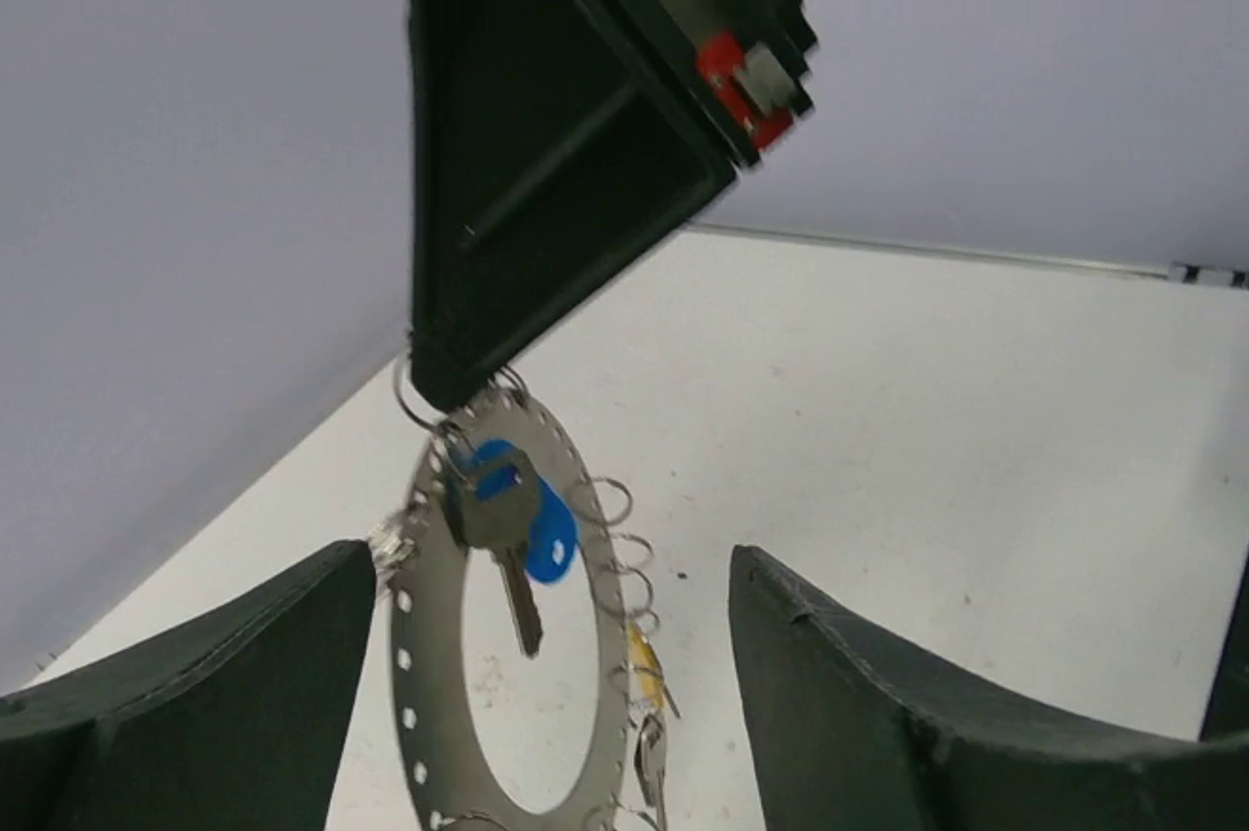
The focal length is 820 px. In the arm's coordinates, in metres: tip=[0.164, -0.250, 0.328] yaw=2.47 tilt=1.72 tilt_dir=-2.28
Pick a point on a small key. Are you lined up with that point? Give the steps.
Small key: at (500, 494)
Where the gripper would land if it went straight down: below the image
Gap right in the image ≈ -0.019 m
Gap up in the image ≈ 0.042 m
Image right, in the arm's axes = (cos(yaw), sin(yaw)) = (cos(2.47), sin(2.47)) = (-0.783, 0.622)
Image up, in the arm's axes = (-sin(yaw), cos(yaw)) = (-0.622, -0.783)
Move = gap right · image right + gap up · image up = -0.019 · (-0.783, 0.622) + 0.042 · (-0.622, -0.783) = (-0.011, -0.045) m
Goal = tip + move = (0.164, -0.250) + (-0.011, -0.045) = (0.153, -0.295) m
Length of the move = √((-0.011)² + (-0.045)²) = 0.046 m
Lined up (within 0.02 m)? 0.046 ≥ 0.02, so no
